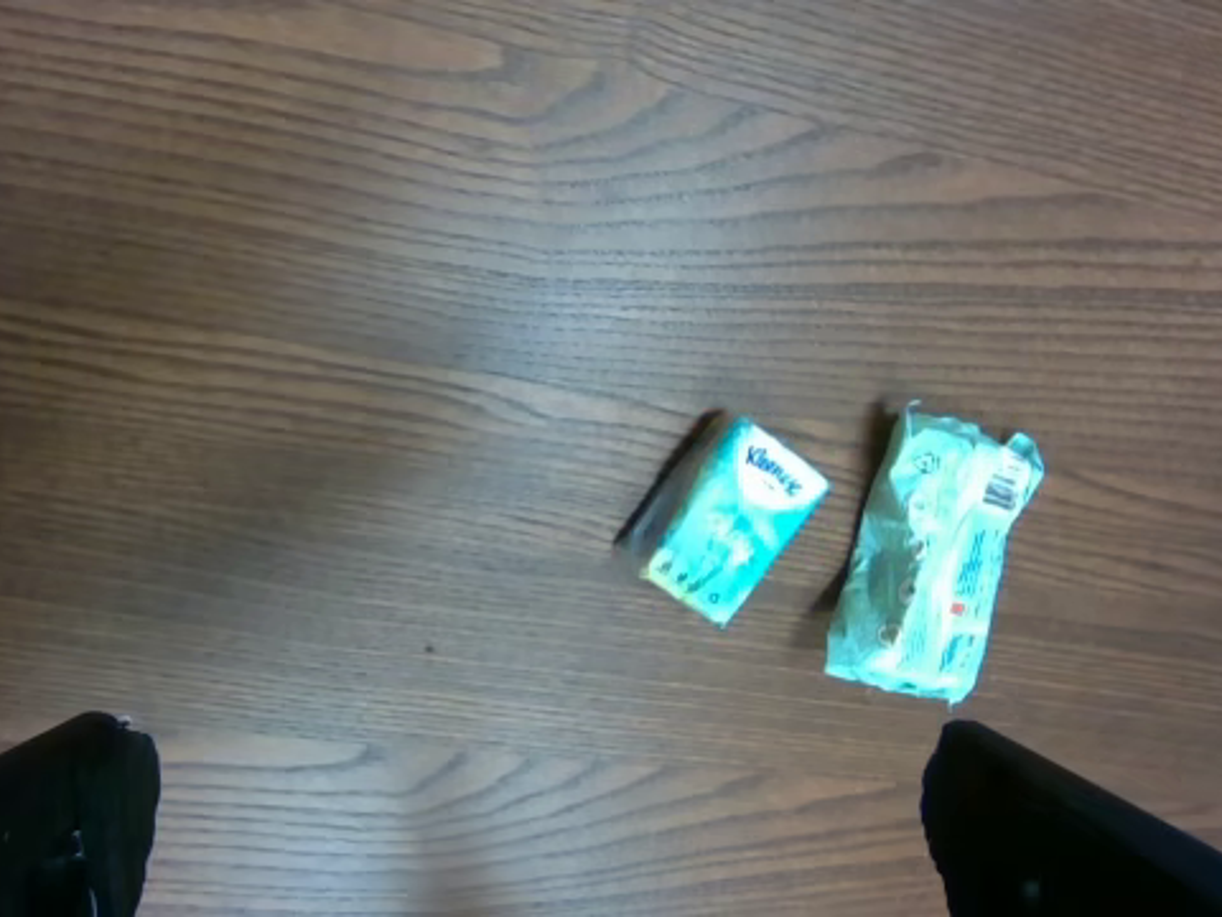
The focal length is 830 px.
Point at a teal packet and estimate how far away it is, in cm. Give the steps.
Location: (955, 482)
Edge pixels: (890, 688), (974, 426)
Size in the image = sqrt((974 - 890)**2 + (688 - 426)**2) = 275 px
Actual size ~ 11.5 cm
Depth = focal length * actual size / size in the image = 830 * 11.5 / 275 = 34.7 cm
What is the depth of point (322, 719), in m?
0.344
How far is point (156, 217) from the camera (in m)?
0.298
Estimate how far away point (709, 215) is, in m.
0.332
